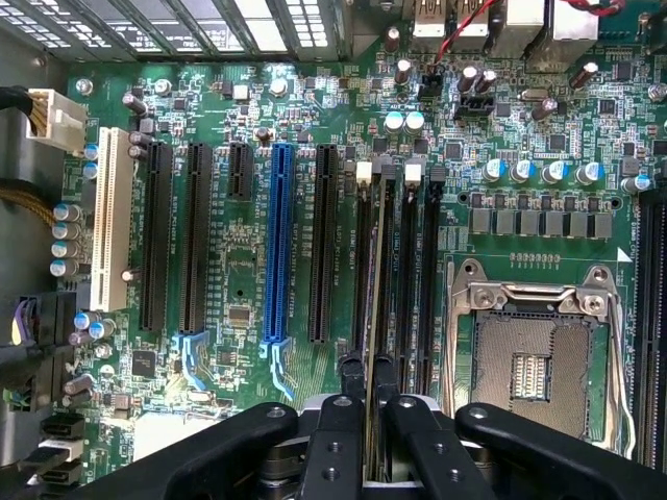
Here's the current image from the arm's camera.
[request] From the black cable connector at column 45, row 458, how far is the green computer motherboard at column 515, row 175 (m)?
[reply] 0.249 m
